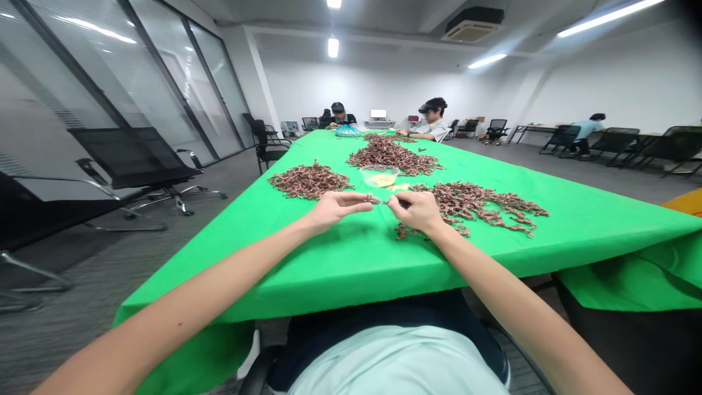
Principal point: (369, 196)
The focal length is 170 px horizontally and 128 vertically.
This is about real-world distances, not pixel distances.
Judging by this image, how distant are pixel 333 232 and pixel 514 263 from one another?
0.390 m

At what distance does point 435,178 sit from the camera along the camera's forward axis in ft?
2.230

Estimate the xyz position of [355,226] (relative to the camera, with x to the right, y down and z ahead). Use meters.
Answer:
(-0.031, 0.088, 0.387)

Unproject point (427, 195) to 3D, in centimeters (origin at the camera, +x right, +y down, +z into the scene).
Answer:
(10.1, -0.2, 30.9)

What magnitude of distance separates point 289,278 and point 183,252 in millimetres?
220

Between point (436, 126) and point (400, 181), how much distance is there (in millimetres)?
1575

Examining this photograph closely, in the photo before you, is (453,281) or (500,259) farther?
(453,281)

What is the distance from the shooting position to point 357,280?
292mm

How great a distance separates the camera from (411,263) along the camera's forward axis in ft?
0.972

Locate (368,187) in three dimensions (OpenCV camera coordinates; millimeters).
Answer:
(-5, -39, 583)

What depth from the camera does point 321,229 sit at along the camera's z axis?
0.300m

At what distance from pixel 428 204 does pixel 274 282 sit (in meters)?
0.301

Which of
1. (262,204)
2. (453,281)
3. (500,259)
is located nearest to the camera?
(500,259)

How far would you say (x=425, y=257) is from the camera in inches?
12.05

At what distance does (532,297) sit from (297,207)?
491 mm

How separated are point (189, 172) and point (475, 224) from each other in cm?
227.6

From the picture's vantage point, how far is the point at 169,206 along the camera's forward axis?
5.170 ft

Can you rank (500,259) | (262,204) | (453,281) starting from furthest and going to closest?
(262,204), (453,281), (500,259)

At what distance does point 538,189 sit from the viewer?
59.8 cm

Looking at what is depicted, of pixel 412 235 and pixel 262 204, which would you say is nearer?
pixel 412 235

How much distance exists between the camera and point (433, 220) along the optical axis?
30.3cm

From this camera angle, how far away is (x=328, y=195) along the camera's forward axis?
327 mm
